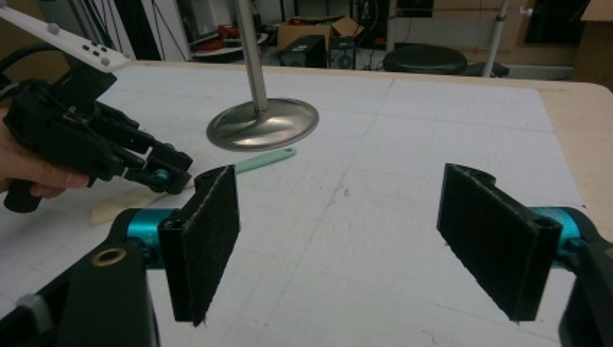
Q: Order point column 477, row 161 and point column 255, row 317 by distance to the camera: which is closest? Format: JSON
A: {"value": "point column 255, row 317"}
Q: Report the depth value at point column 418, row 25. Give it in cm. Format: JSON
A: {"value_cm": 174.1}
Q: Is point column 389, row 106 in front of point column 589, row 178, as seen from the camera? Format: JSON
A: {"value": false}
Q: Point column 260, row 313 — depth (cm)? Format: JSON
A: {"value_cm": 19.7}
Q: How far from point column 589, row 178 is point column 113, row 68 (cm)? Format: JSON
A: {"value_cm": 40.4}
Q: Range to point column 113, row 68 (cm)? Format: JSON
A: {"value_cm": 24.8}
